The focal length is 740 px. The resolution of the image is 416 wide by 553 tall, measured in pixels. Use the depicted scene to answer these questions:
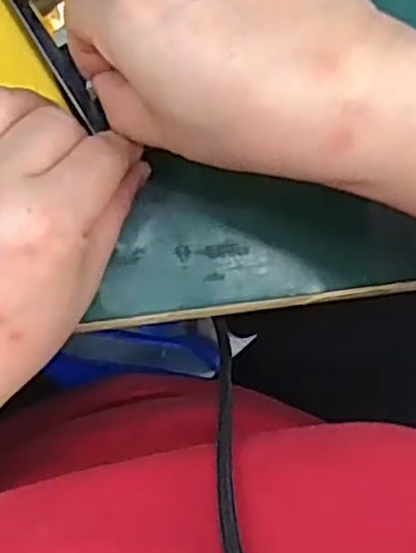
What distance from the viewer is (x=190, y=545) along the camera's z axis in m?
0.207

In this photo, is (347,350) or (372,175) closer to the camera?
(372,175)

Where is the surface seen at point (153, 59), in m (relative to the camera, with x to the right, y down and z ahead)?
(-0.017, -0.067, 0.233)

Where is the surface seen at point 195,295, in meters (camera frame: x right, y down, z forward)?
(-0.006, 0.009, 0.327)

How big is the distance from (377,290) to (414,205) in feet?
0.358

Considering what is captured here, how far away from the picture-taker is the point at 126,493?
9.15 inches

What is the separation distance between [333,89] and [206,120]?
0.040 metres

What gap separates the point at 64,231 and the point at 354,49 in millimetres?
107

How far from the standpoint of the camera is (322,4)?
0.779 ft

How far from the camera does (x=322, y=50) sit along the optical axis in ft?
0.759

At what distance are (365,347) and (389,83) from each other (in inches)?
12.90

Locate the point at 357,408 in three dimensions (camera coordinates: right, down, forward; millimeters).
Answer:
(108, 96, 542)

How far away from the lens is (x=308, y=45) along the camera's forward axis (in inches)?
9.12

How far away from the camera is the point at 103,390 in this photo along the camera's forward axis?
17.34 inches

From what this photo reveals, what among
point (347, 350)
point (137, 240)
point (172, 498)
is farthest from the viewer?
point (347, 350)

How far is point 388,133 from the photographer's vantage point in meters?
0.233

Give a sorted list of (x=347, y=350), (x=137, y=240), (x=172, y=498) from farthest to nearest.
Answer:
1. (x=347, y=350)
2. (x=137, y=240)
3. (x=172, y=498)

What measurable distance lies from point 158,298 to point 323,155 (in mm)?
112

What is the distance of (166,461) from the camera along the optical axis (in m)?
0.249

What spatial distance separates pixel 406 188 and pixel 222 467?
106 millimetres

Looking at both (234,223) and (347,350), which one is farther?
(347,350)

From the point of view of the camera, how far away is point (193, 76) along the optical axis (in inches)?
9.15

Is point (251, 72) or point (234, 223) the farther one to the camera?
point (234, 223)
